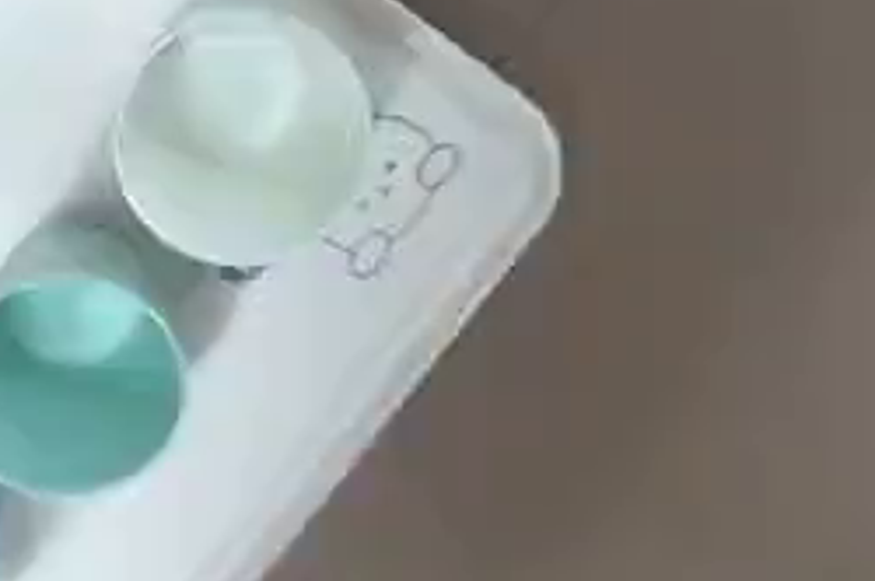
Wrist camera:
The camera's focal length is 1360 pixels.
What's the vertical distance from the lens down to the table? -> Approximately 0.470 metres
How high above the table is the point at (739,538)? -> Approximately 0.000 metres
